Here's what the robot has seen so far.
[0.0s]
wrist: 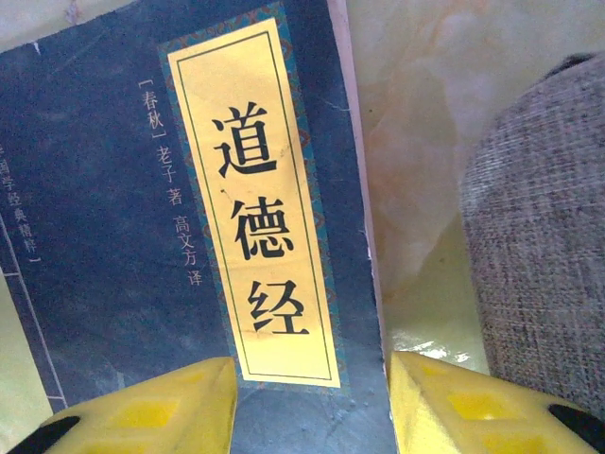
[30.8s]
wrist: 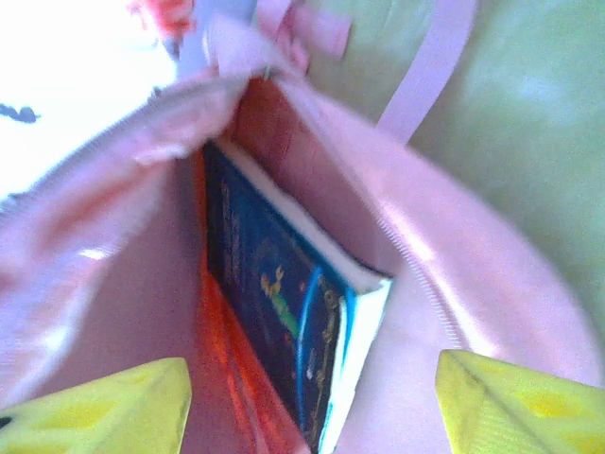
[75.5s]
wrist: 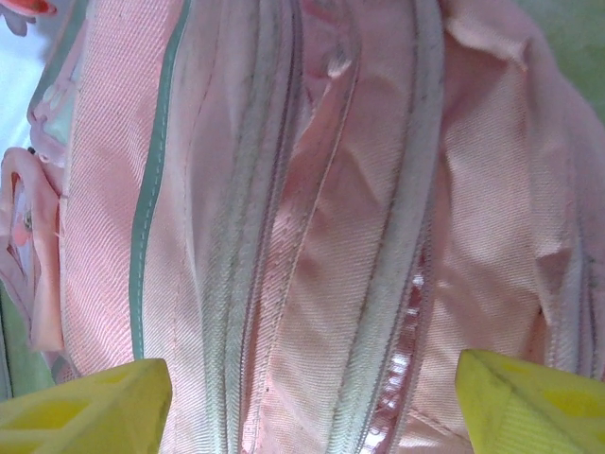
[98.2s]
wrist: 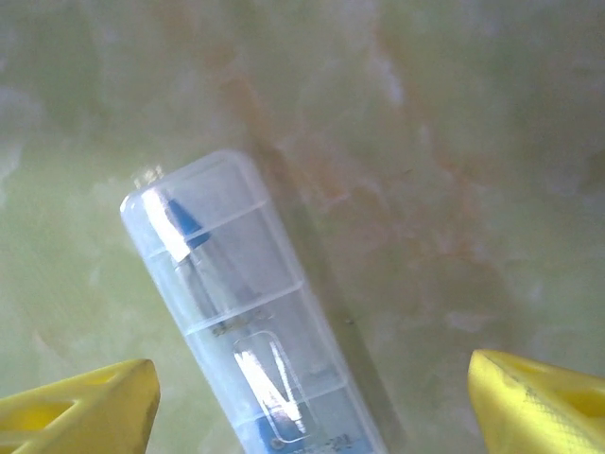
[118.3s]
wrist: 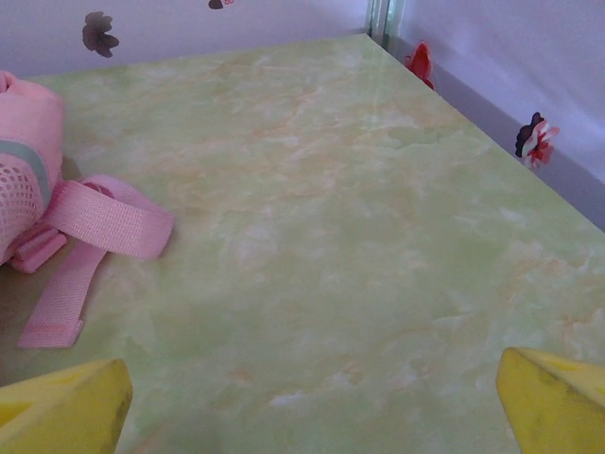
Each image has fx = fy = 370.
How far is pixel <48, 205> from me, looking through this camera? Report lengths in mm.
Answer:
Approximately 174 mm
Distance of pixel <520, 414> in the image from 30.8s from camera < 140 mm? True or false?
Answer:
True
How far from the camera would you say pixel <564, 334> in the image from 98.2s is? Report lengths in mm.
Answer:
Approximately 122 mm
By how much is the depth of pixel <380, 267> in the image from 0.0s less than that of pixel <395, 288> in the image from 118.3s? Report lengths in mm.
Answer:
91 mm
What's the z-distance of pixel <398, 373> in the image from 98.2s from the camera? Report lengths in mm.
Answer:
Approximately 128 mm
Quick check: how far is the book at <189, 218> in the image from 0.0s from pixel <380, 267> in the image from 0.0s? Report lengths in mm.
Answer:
Approximately 55 mm
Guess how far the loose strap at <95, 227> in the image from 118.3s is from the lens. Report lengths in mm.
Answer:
Approximately 179 mm
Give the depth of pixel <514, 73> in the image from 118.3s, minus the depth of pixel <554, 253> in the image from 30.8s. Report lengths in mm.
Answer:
160 mm
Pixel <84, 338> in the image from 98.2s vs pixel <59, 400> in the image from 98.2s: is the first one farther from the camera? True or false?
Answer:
True
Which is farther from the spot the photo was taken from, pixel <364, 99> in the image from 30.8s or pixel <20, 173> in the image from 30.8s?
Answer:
Pixel <20, 173> in the image from 30.8s
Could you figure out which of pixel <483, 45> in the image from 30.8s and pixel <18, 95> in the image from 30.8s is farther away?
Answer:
Pixel <18, 95> in the image from 30.8s
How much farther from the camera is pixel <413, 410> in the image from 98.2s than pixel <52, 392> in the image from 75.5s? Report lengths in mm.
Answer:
57 mm
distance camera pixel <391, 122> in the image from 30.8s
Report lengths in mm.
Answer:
Approximately 228 mm
